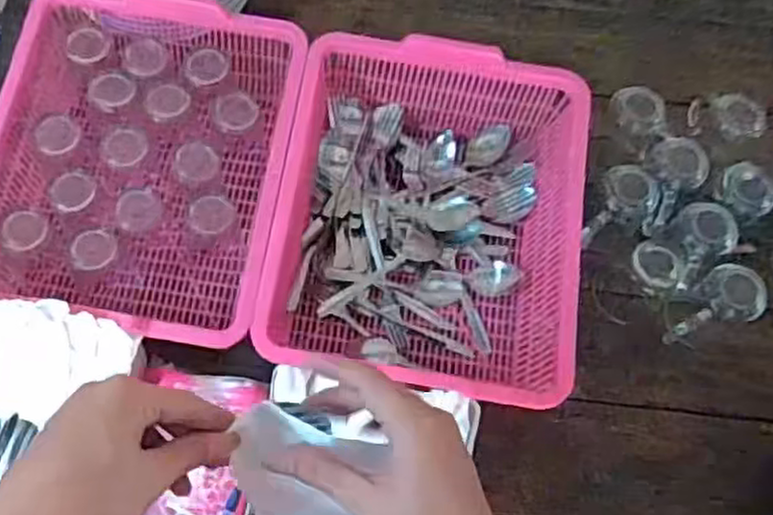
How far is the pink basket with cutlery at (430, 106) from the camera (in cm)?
80.2
